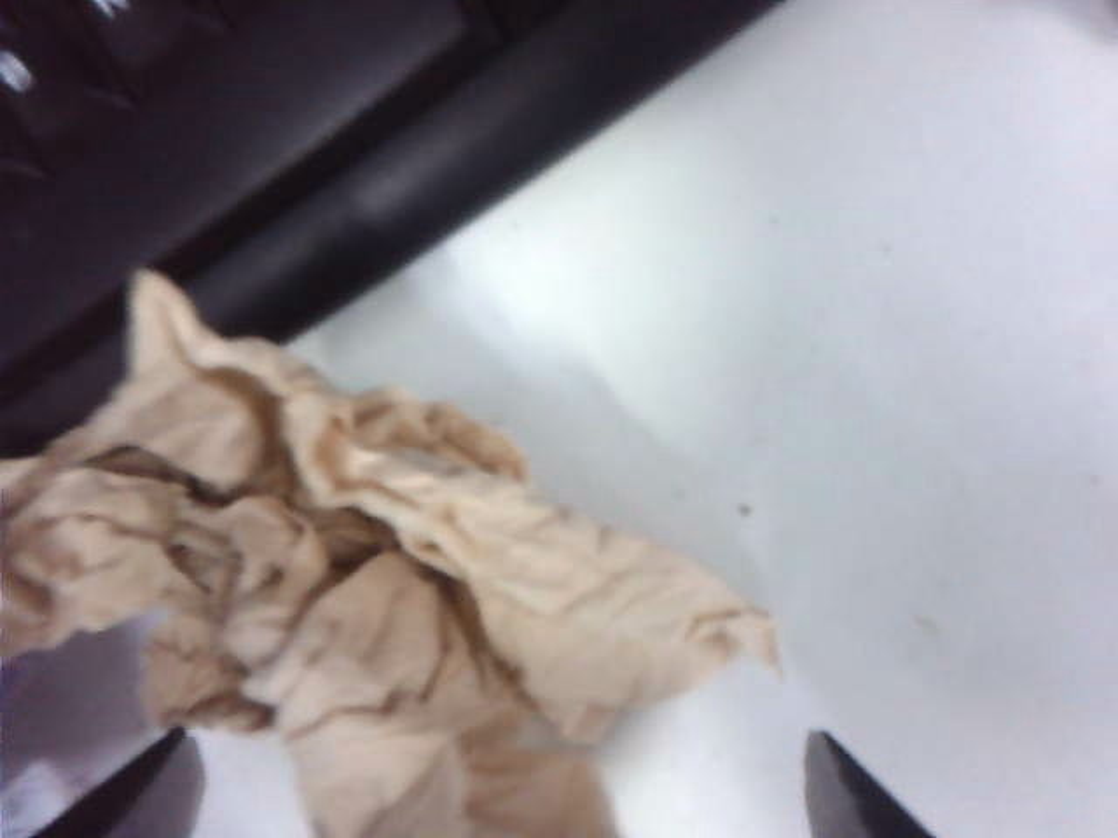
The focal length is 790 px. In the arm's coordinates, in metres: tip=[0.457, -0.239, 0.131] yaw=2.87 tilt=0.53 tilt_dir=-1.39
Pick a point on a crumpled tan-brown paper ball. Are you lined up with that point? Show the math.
Crumpled tan-brown paper ball: pixel (369, 611)
Spot straight below the gripper: (532, 694)
Error right in the picture: about -0.019 m
Error up in the picture: about 0.012 m
Picture right, in the arm's axes = (cos(yaw), sin(yaw)) = (cos(2.87), sin(2.87)) = (-0.963, 0.268)
Picture up, in the arm's axes = (-sin(yaw), cos(yaw)) = (-0.268, -0.963)
Move = error right * picture right + error up * picture up = -0.019 * (-0.963, 0.268) + 0.012 * (-0.268, -0.963) = (0.015, -0.017) m
New position = tip + move = (0.457, -0.239) + (0.015, -0.017) = (0.472, -0.256) m
Distance to move = sqrt(0.015^2 + (-0.017)^2) = 0.023 m
Lined up (within 0.02 m)? 0.023 >= 0.02, so no
